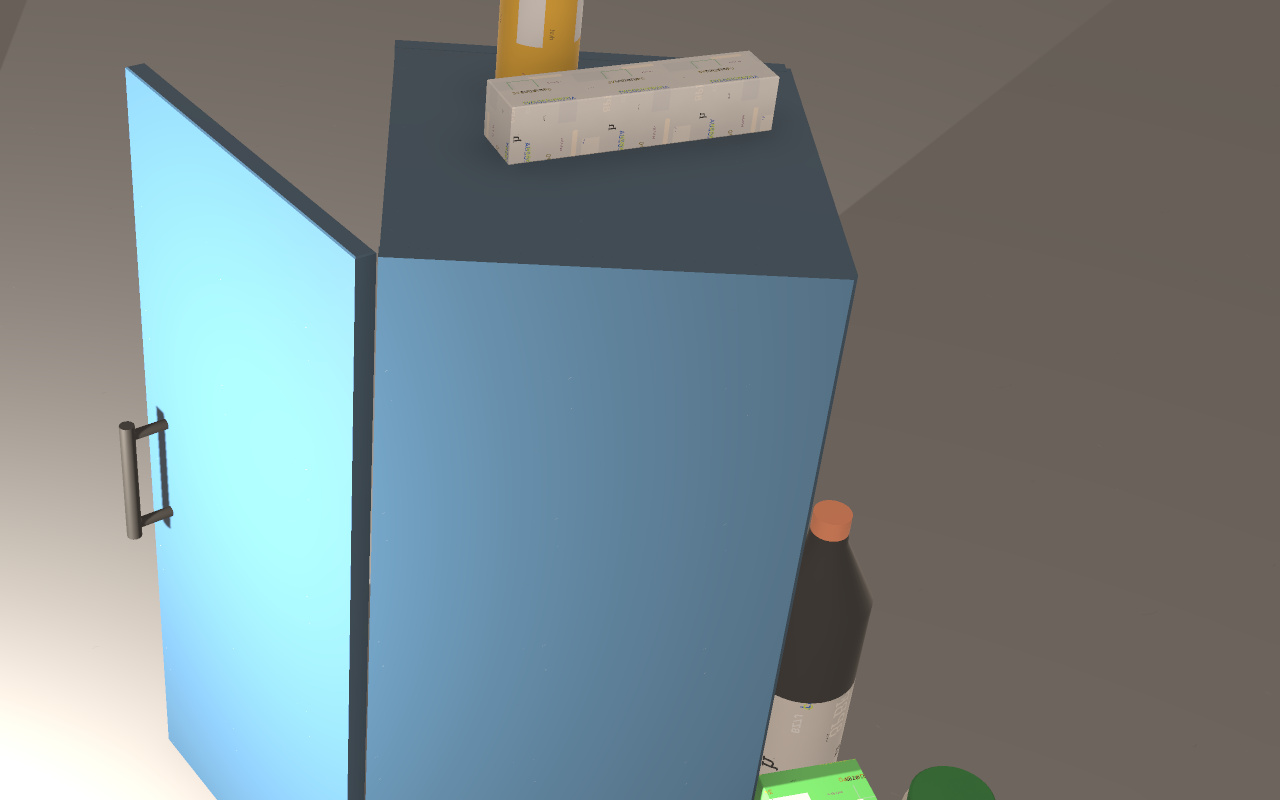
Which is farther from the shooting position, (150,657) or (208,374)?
(150,657)

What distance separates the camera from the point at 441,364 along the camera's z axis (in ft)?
3.51

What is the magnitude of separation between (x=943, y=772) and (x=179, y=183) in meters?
0.74

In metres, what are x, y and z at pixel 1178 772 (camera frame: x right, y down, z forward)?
(0.479, 0.331, 1.629)

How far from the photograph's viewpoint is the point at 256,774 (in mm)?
1398

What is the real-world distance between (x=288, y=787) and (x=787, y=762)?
1.296 ft

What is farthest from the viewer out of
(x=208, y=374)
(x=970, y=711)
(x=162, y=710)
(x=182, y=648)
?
(x=970, y=711)

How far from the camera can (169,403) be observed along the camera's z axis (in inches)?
51.31

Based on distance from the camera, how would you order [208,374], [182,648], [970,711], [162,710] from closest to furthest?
[208,374] → [182,648] → [162,710] → [970,711]

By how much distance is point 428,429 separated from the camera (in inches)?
43.11

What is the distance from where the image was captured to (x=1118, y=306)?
7.500 feet

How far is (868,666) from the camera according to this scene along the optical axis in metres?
1.70

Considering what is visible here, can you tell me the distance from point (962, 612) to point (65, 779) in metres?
0.84

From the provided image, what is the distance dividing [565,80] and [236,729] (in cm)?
58.2

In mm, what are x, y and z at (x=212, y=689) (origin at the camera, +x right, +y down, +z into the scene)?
(-330, 224, 1416)

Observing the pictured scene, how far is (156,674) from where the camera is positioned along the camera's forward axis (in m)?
1.60

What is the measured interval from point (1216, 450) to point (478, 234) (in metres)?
1.25

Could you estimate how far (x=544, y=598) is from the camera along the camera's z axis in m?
1.18

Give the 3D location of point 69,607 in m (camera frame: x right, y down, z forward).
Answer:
(-0.516, 0.188, 1.657)

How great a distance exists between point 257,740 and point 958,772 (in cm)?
54.7

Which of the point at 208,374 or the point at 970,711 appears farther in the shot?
the point at 970,711

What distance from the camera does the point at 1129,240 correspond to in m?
2.43
